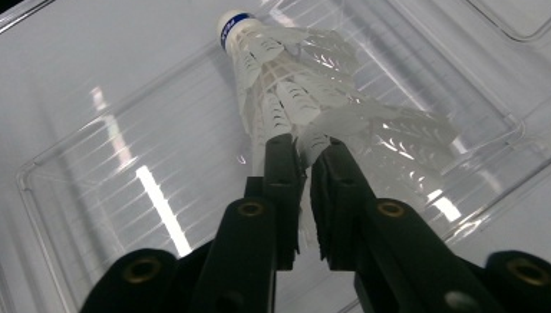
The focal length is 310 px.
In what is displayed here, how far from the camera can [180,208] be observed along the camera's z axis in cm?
17.6

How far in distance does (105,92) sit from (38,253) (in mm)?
104

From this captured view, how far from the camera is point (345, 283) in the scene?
0.508 feet

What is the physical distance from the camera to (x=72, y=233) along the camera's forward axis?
181 millimetres

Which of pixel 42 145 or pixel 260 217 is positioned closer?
pixel 260 217

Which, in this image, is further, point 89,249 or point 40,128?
point 40,128

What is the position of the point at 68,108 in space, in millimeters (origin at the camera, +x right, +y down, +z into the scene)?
(-136, -32, 204)

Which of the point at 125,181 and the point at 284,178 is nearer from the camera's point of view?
the point at 284,178

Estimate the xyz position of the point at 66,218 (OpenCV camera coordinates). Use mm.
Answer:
(-123, 37, 184)

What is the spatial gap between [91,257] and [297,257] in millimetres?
116

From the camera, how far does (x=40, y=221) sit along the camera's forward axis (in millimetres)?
186

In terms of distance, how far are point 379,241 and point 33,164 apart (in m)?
0.219

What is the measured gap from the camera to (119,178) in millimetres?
185

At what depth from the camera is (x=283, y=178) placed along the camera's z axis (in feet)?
0.266

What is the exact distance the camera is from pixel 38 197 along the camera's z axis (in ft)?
0.624

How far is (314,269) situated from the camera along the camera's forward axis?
6.23 inches

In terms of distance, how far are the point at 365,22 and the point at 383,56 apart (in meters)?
0.027

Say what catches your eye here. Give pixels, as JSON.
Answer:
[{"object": "white feather shuttlecock", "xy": [290, 82]}, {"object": "clear plastic bin", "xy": [118, 197]}]
